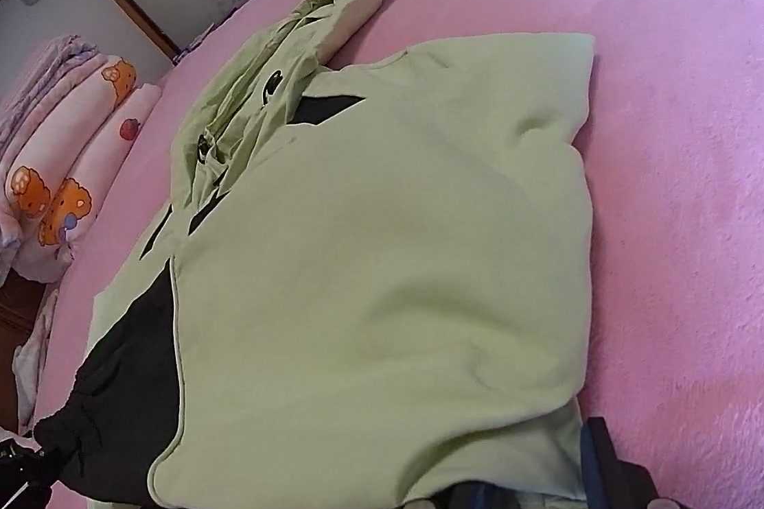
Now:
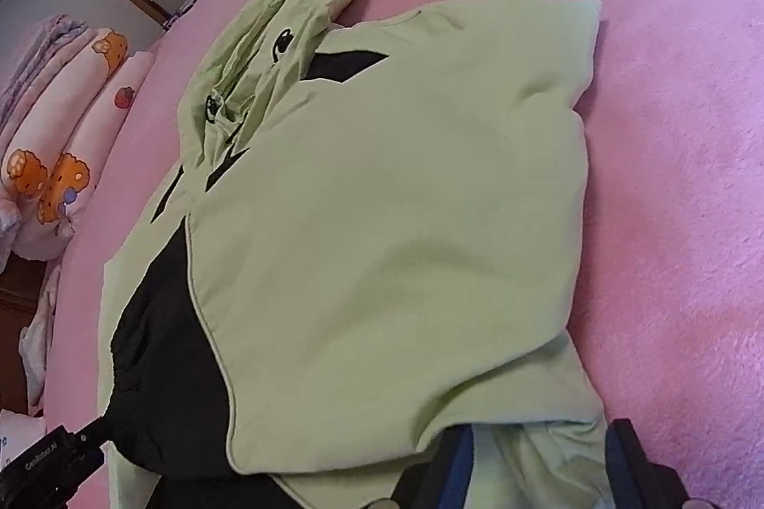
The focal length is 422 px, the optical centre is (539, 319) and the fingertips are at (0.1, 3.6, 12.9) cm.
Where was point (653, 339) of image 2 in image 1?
[642, 416]
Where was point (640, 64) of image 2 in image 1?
[629, 112]
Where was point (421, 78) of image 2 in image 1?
[408, 120]
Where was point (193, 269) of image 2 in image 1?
[178, 318]
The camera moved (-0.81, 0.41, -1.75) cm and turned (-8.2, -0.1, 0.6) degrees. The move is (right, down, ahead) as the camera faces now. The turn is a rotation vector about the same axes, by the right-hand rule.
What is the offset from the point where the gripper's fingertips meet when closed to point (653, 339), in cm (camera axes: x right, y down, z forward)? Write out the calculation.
Same point in image 1: (642, 416)
Lens distortion: too large to triangulate
Depth by eye ≈ 15.3 cm
Right of the camera = (x − centre x) × depth / focal length = (653 − 539) × 15.3 / 422 = 4.1 cm
Down from the camera = (y − centre y) × depth / focal length = (339 − 319) × 15.3 / 422 = 0.7 cm
Offset = (right, down, depth) − fingertips = (4.1, 0.7, 15.3) − (0.1, 3.6, 12.9) = (4.0, -2.9, 2.4) cm
Between the fingers? no
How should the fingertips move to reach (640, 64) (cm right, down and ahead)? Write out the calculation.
Same point in image 1: (629, 112)
Lens distortion: too large to triangulate
Depth by eye ≈ 16.9 cm
Right of the camera ≈ 4.8 cm
Down from the camera ≈ -12.1 cm
Offset = (right, down, depth) − fingertips = (4.8, -12.1, 16.9) − (0.1, 3.6, 12.9) = (4.7, -15.7, 4.0) cm
Between the fingers? no
